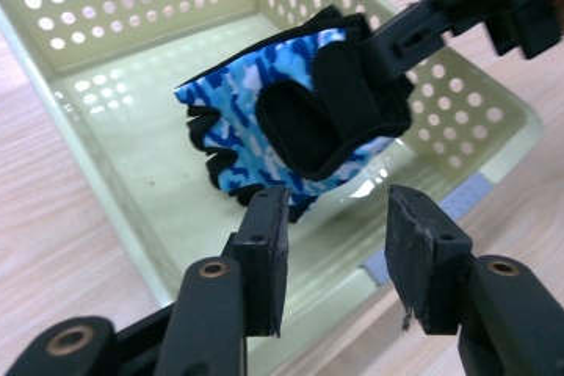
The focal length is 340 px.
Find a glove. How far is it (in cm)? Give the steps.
Position in the image: (292, 124)
Opposite edges: (262, 42), (339, 185)
Size in the image = √((339 − 262)² + (185 − 42)²) = 162 px
True size ≈ 8.1 cm
Depth = focal length × true size / size in the image = 340 × 8.1 / 162 = 17.0 cm
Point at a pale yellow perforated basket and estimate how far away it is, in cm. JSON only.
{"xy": [107, 52], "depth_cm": 27.7}
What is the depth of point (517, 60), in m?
0.366
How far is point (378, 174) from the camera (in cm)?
25.5
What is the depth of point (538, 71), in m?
0.360
